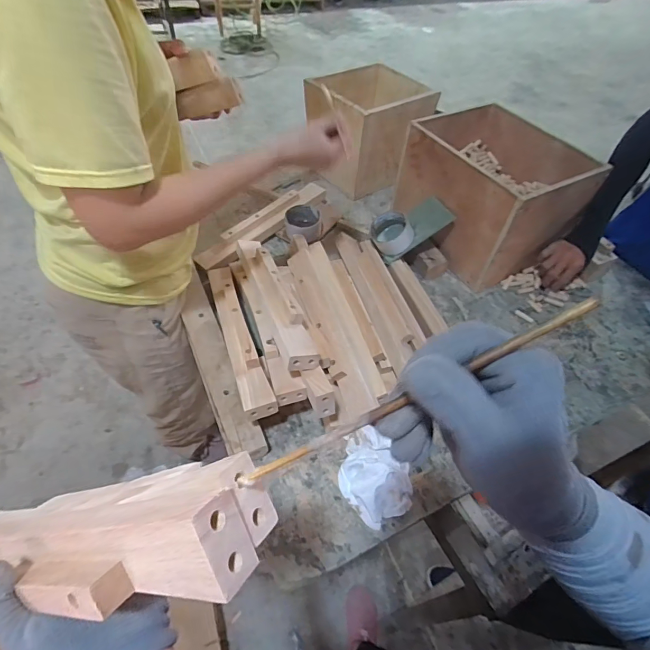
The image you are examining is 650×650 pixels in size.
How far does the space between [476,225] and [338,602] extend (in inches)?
44.65

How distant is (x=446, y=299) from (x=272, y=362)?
431 mm

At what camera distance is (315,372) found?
58.9 centimetres

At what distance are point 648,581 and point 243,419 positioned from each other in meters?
0.497

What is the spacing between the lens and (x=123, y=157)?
1.468 feet

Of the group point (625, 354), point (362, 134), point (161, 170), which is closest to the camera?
point (161, 170)

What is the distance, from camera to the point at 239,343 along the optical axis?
652 mm

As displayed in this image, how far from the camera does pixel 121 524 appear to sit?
22.5cm

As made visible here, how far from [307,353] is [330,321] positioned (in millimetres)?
138

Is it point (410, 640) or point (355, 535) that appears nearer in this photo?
point (355, 535)

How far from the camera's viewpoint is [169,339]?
760 mm

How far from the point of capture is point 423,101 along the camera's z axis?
1003 millimetres

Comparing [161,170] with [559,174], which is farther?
[559,174]

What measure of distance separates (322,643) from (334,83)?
1.506 m

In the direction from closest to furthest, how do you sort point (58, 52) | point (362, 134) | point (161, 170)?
point (58, 52) → point (161, 170) → point (362, 134)

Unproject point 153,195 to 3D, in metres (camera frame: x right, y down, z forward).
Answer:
(-0.216, -0.163, 0.503)

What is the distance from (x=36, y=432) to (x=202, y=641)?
37.47 inches

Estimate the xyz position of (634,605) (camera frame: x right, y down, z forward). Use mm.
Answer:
(207, 187, 266)

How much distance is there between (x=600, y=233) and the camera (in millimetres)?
826

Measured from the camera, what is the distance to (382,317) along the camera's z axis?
737mm

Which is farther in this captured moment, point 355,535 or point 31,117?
point 355,535

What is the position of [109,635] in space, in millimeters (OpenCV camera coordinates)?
(-132, 190, 244)

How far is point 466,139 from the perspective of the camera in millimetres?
1050
